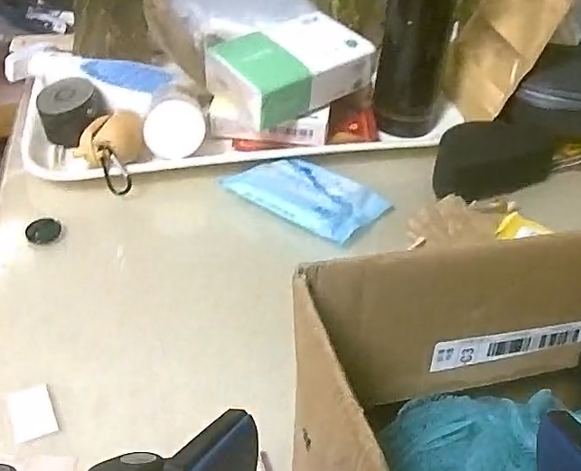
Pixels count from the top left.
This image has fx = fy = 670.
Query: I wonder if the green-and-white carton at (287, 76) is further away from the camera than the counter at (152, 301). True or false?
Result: true
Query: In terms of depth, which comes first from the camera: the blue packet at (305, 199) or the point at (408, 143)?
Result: The blue packet at (305, 199) is nearer the lens.
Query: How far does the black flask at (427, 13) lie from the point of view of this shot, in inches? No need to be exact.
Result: 23 inches or so.
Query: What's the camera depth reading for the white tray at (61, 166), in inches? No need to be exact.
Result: I'd say 23 inches.
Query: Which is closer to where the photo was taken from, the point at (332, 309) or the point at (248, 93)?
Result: It's the point at (332, 309).
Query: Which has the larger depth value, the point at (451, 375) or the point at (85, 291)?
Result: Farther: the point at (85, 291)
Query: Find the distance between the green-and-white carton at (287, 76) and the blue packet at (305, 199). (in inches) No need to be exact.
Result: Around 4 inches.
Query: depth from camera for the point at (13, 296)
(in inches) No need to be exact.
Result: Estimated at 18 inches.
